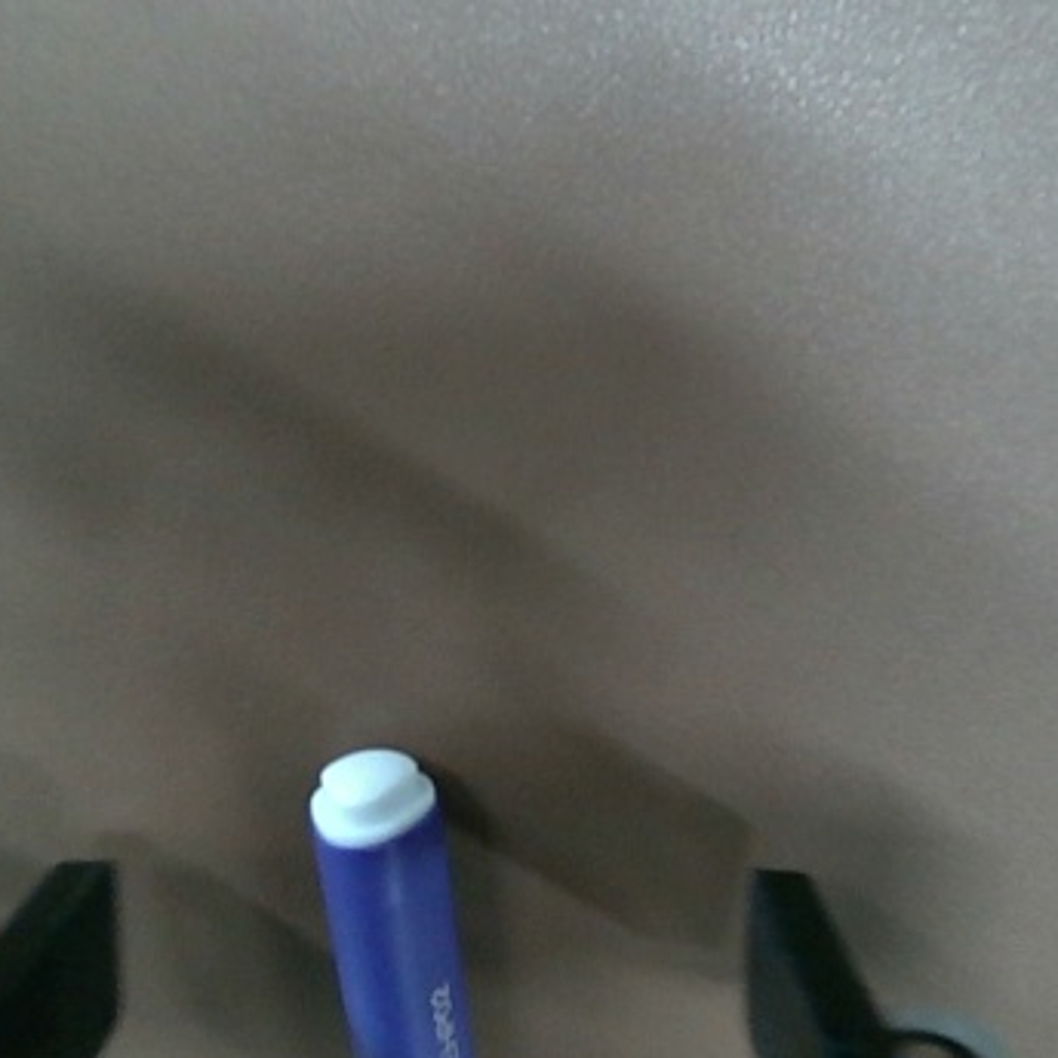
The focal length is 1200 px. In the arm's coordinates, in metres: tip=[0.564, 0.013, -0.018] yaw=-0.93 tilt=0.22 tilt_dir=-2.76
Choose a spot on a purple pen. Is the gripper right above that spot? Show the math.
Purple pen: pixel (379, 819)
Going straight down, the gripper lands at: (433, 906)
Offset right in the picture ≈ -0.002 m
Offset up in the picture ≈ 0.029 m
Picture right, in the arm's axes = (cos(yaw), sin(yaw)) = (cos(-0.93), sin(-0.93)) = (0.598, -0.802)
Picture up, in the arm's axes = (-sin(yaw), cos(yaw)) = (0.802, 0.598)
Move = offset right · picture right + offset up · picture up = -0.002 · (0.598, -0.802) + 0.029 · (0.802, 0.598) = (0.022, 0.019) m
Goal = tip + move = (0.564, 0.013) + (0.022, 0.019) = (0.586, 0.032) m
Distance to move = √(0.022² + 0.019²) = 0.029 m
Lined up (within 0.02 m)? 0.029 ≥ 0.02, so no
